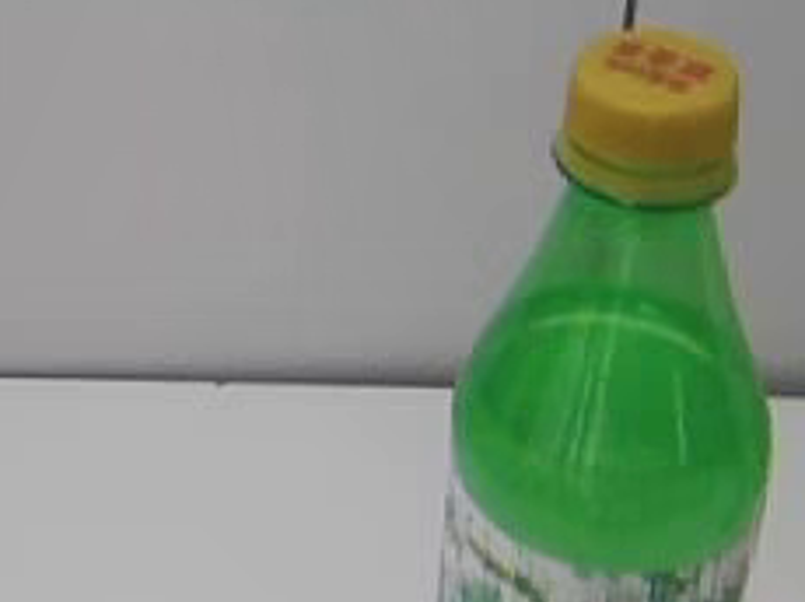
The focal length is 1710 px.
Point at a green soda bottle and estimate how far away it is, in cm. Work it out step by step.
Pixel: (607, 537)
Opposite edges: (446, 517), (756, 544)
Size in the image = sqrt((756 - 446)^2 + (544 - 517)^2) = 311 px
Physical size ≈ 5.6 cm
Distance from the camera = focal length * physical size / size in the image = 1710 * 5.6 / 311 = 30.8 cm
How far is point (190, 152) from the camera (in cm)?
57.1
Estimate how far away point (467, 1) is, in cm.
54.7
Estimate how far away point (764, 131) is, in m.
0.572
